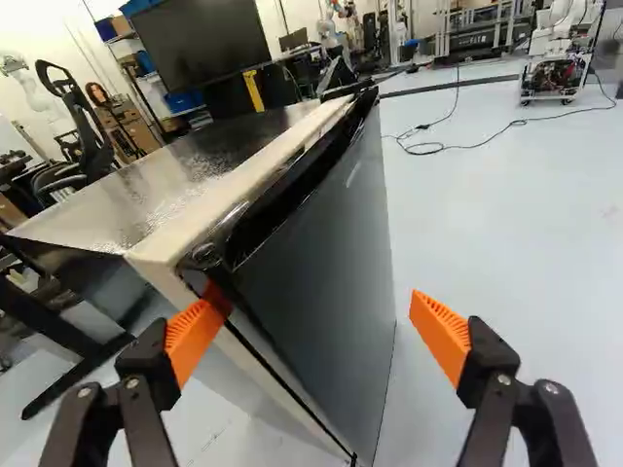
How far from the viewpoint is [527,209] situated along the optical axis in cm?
120.8

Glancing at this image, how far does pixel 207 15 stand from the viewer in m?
2.870

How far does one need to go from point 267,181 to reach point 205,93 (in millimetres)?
4168

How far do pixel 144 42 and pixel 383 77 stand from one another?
464.6 cm

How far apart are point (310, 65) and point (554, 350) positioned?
6289mm

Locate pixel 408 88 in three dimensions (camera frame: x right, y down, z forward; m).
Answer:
(1.513, -2.732, 4.026)

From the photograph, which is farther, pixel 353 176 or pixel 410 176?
pixel 410 176

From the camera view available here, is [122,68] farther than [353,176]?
Yes

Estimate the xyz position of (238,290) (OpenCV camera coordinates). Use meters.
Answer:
(-0.053, 0.029, 0.146)

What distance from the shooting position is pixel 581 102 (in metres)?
2.060

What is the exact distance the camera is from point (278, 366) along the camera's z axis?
217 mm

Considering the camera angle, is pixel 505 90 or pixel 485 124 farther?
pixel 505 90

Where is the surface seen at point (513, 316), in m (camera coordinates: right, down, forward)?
(0.680, 0.258, 0.816)

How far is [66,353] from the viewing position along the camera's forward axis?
103.5 cm

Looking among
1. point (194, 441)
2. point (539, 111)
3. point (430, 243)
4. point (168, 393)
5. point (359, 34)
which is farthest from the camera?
point (359, 34)

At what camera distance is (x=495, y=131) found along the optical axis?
200.0 cm

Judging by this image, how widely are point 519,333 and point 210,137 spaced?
3.483 ft

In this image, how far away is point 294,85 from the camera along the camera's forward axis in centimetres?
417.6

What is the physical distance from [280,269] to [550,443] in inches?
6.49

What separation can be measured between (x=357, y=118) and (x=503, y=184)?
150.1 centimetres

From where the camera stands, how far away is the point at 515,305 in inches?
33.32

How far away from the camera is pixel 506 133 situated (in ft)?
6.317

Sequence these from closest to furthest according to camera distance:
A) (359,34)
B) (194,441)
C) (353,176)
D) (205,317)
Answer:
1. (205,317)
2. (353,176)
3. (194,441)
4. (359,34)
